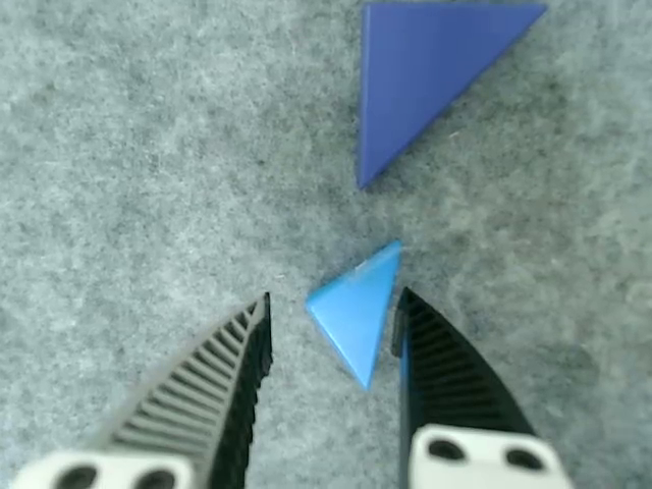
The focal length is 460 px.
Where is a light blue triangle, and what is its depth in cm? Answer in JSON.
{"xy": [357, 312], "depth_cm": 14.0}
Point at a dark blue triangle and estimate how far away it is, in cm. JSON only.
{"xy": [419, 71], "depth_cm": 12.4}
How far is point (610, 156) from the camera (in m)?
0.14
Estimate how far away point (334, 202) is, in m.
0.14
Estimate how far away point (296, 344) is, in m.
0.15
